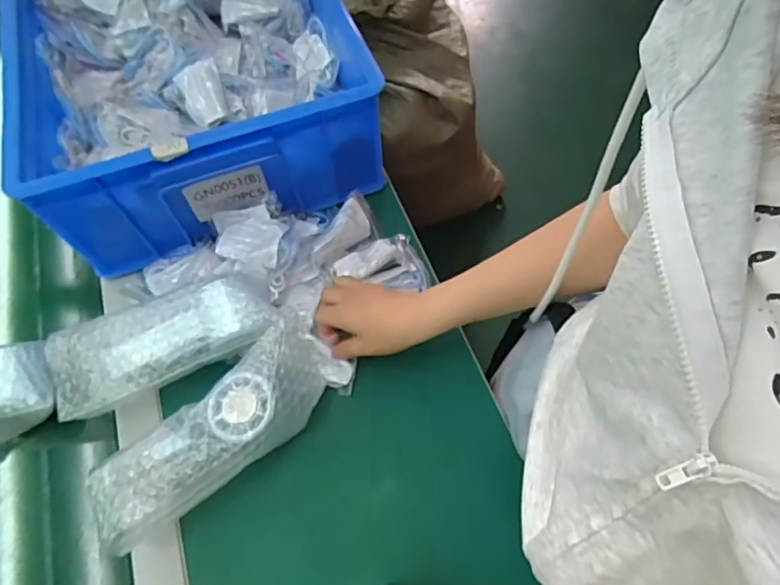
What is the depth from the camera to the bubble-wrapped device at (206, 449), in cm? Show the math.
Opposite edges: (99, 535), (318, 353)
Actual span across the view ≈ 24.4 cm
Span in the image = √((318 − 99)² + (535 − 353)²) = 285 px
Focal length ≈ 560 px
Distance = focal length × actual span / span in the image = 560 × 24.4 / 285 = 47.9 cm
